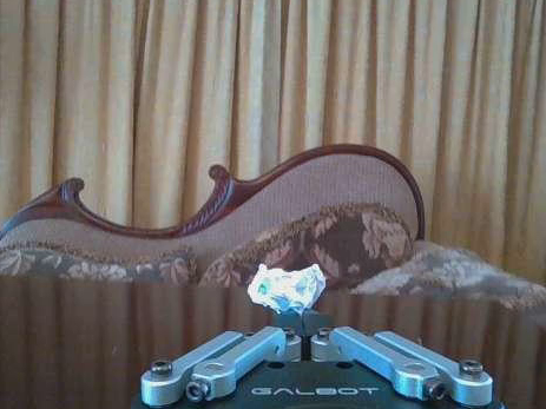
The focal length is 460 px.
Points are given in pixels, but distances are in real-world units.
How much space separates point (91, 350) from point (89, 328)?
52 millimetres

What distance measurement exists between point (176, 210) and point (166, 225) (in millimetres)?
92

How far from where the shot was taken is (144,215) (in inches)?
92.97

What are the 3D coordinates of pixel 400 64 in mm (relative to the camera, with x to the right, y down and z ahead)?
(641, -706, 2328)

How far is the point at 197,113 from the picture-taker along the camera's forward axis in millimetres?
2319

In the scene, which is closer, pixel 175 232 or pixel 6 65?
pixel 175 232

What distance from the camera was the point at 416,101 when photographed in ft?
7.66

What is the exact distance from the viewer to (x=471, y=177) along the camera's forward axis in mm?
2382

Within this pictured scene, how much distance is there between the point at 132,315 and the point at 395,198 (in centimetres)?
141.9

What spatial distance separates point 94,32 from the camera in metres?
2.28

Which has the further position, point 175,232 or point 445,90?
point 445,90

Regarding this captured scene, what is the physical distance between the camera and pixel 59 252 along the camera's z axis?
1578mm

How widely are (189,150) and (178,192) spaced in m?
0.22

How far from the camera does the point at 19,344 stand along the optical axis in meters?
0.40

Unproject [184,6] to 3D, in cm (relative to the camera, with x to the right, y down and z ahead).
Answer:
(-43.3, -97.2, 228.1)

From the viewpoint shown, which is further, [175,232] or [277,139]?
[277,139]

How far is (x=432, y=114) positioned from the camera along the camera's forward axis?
232.9 centimetres
